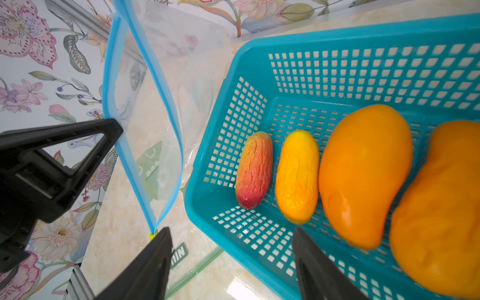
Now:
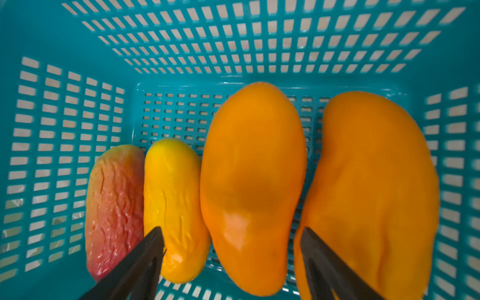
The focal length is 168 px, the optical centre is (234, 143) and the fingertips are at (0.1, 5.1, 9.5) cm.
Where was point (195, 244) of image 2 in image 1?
[313, 196]
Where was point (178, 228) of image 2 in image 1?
[305, 182]
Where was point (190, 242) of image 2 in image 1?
[311, 192]
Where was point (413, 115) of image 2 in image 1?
out of view
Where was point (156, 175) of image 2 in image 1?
[294, 149]
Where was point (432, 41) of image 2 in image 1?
out of view
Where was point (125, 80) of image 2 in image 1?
[269, 94]
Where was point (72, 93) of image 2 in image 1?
[248, 97]
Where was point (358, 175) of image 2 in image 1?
[460, 173]
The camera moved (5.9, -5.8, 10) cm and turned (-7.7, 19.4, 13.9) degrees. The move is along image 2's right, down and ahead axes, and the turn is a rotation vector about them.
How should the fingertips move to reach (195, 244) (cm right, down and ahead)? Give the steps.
Match in image 1: (313, 196)
Lens distortion: small
With the camera's turn undone = (313, 196) rotated by (7.7, -19.4, -13.9) degrees = (257, 157)
Disparity in y = 157 - 244 = -87 px
Pixels from centre = 157 - 143 = 14 px
Depth = (focal length · move down - pixels from centre · move ahead) / disparity = (168 · (-5.8) - 14 · 10) / (-87) = (-974.4 - 140) / (-87) = -1114.4 / (-87) = 12.8 cm
Right of the camera ≈ -3.0 cm
Down from the camera ≈ 7.2 cm
Offset = (right, down, depth) - fingertips = (-3.0, 7.2, 12.8) - (0.1, 5.1, 9.5) = (-3.1, 2.1, 3.3) cm
Between the fingers? no
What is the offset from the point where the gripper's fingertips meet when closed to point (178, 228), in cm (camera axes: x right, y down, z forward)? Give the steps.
Match in image 1: (305, 182)
Lens distortion: small
With the camera's turn undone = (305, 182) rotated by (7.7, -19.4, -13.9) degrees = (248, 147)
Disparity in y = 147 - 228 = -81 px
Pixels from centre = 147 - 143 = 4 px
Depth = (focal length · move down - pixels from centre · move ahead) / disparity = (168 · (-5.8) - 4 · 10) / (-81) = (-974.4 - 40) / (-81) = -1014.4 / (-81) = 12.5 cm
Right of the camera ≈ -4.2 cm
Down from the camera ≈ 5.9 cm
Offset = (right, down, depth) - fingertips = (-4.2, 5.9, 12.5) - (0.1, 5.1, 9.5) = (-4.3, 0.8, 3.0) cm
Between the fingers? no
